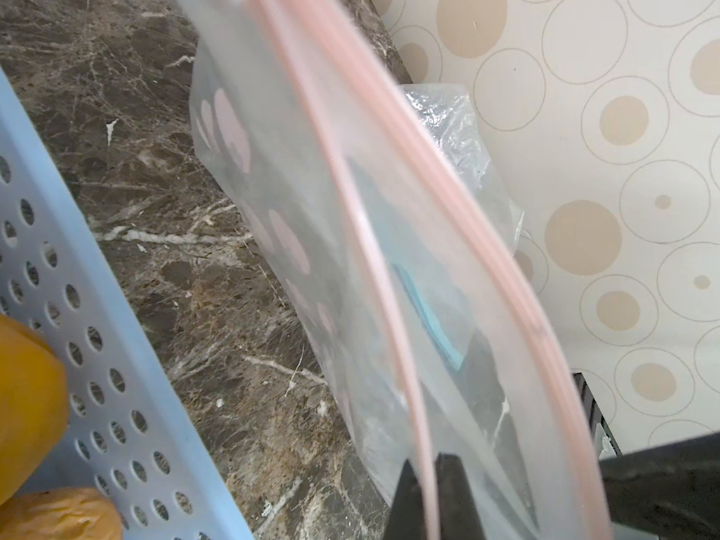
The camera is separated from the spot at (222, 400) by 10 inches.
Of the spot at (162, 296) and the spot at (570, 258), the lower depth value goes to the spot at (162, 296).
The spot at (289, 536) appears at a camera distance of 10 inches.
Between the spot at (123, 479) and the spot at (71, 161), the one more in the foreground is the spot at (123, 479).
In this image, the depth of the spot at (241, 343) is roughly 11 inches.
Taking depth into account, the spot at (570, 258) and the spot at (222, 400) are 20 inches apart.
